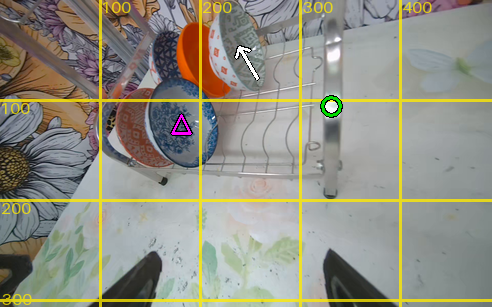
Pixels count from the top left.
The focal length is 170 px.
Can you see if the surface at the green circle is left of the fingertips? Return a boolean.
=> false
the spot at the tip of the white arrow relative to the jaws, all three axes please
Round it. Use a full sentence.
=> Travel 0.00 meters to the right, 0.12 meters up and 0.30 meters forward.
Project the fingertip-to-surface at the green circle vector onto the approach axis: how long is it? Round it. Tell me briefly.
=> The surface at the green circle: 0.06 meters.
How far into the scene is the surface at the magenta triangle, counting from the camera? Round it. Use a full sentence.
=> The camera is 0.29 meters from the surface at the magenta triangle.
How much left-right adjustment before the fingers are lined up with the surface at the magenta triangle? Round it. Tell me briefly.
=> 0.10 meters to the left, more or less.
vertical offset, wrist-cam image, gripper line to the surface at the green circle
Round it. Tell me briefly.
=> 0.07 meters up in the wrist view.
